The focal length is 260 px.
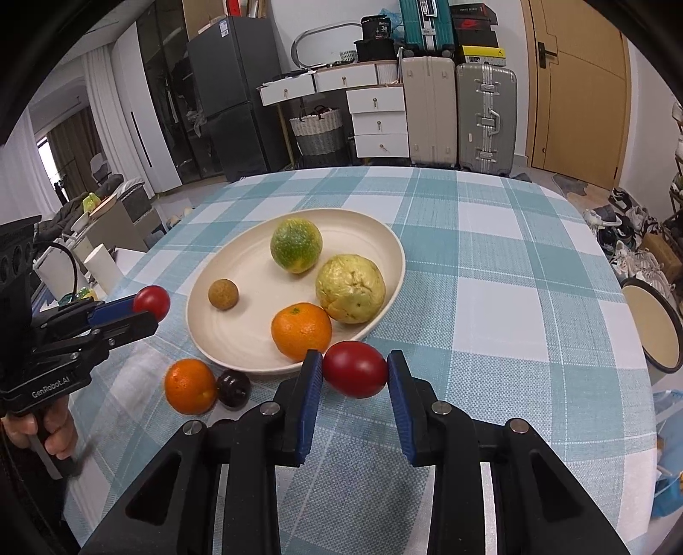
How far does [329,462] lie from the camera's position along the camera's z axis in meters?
0.128

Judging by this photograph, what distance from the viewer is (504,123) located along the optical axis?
1020 mm

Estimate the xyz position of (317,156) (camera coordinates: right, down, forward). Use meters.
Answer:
(-0.248, -0.940, 1.581)

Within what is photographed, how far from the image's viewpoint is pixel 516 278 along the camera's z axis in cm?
20.3

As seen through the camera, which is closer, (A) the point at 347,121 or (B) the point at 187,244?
(B) the point at 187,244

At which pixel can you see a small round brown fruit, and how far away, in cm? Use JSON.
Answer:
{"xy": [222, 293], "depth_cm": 20.8}

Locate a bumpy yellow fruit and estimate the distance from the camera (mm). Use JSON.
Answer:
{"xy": [350, 288], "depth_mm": 161}

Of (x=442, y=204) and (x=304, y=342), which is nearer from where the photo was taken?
(x=304, y=342)

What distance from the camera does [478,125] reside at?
3.607 ft

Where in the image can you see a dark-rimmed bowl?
[653,325]

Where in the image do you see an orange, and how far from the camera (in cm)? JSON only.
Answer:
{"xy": [301, 331], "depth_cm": 15.6}

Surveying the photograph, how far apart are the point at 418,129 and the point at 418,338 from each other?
1.519 meters

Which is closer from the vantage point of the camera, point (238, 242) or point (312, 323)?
point (312, 323)

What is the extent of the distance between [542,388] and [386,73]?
165.1 centimetres

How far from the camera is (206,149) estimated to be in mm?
1868

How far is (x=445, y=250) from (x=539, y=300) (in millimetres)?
103

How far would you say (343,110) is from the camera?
4.911 feet

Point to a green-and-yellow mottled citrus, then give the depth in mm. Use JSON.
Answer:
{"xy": [296, 244], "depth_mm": 210}

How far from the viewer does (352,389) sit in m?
0.110

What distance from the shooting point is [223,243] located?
0.318 meters

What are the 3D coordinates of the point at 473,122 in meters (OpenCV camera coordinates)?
(0.659, -0.956, 1.101)

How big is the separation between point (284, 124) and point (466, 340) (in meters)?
1.997
